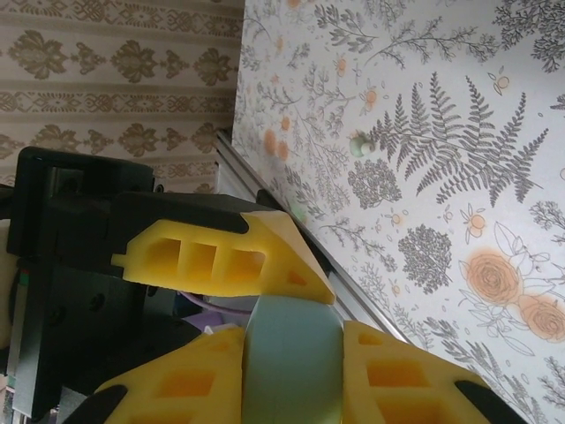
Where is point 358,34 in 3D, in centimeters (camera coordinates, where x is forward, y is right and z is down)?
(34.0, 7.3, -17.5)

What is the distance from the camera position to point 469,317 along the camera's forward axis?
0.279 meters

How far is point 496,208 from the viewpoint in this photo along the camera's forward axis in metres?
0.248

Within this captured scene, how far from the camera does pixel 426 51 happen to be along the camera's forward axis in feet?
0.915

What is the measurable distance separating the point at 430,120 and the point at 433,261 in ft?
0.396

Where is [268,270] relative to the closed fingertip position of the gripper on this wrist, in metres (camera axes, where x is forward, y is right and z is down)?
(0.007, -0.006, -0.018)

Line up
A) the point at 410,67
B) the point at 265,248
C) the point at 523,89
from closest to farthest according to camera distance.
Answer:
the point at 265,248 < the point at 523,89 < the point at 410,67

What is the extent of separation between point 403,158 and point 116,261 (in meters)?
0.275

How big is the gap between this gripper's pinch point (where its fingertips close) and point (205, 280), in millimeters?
30

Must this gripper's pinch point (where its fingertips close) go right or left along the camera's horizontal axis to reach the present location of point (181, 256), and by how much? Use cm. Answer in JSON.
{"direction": "left", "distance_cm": 3.1}

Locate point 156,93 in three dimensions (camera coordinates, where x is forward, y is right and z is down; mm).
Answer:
(621, -233, -215)

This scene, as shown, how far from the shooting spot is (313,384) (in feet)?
0.253

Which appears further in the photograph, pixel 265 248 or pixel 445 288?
pixel 445 288

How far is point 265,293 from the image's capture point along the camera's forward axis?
0.333ft

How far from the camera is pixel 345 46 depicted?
1.175 ft

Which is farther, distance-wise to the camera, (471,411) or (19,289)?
(19,289)

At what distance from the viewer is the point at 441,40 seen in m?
0.266

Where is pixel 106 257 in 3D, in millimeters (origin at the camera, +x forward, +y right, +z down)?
(99, -52, 13)

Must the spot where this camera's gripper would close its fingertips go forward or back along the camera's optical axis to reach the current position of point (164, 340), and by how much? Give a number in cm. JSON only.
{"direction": "forward", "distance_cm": 5.4}

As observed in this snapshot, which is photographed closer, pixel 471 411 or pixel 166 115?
pixel 471 411

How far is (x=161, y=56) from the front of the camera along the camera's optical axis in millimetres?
592

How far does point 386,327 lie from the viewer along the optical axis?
36.7 centimetres

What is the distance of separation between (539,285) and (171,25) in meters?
0.617

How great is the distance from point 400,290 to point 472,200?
0.392 ft

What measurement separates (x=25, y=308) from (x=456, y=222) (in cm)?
28.0

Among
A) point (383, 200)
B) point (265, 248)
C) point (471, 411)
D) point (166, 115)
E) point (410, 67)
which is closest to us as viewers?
point (471, 411)

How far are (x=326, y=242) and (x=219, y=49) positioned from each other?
0.424 meters
